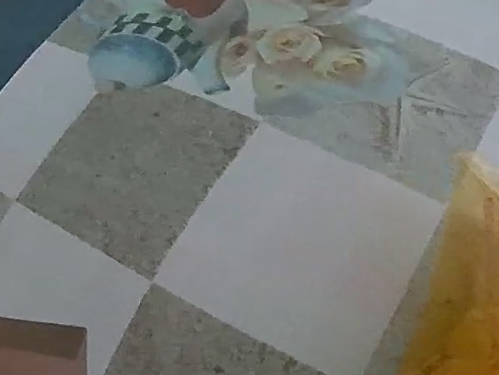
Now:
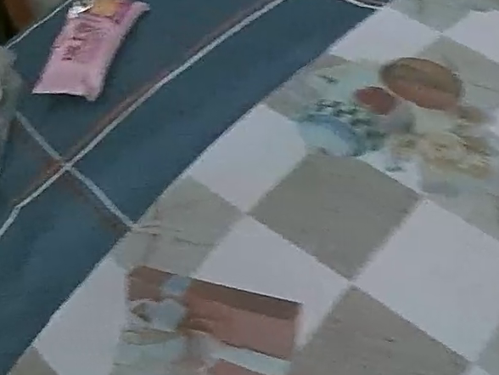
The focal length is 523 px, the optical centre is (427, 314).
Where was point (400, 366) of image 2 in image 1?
out of view
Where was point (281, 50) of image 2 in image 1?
out of view
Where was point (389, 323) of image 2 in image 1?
[213, 341]
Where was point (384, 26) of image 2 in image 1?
out of view
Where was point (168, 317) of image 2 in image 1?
out of view
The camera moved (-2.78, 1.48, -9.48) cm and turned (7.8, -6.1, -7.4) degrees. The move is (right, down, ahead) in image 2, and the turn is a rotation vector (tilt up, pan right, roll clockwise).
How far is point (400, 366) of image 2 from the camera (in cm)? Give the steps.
Match in image 1: out of view, so can't triangulate
Depth by eye ≈ 22.2 cm
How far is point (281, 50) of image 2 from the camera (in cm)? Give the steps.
Match in image 1: out of view, so can't triangulate
Depth by eye ≈ 29.3 cm
